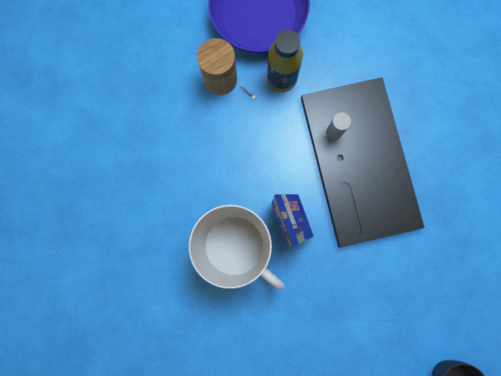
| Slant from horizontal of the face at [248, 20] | 0 deg |
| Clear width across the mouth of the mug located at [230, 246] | 9.3 cm |
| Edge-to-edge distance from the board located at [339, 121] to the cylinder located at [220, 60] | 9.5 cm |
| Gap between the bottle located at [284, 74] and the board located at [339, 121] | 1.8 cm |
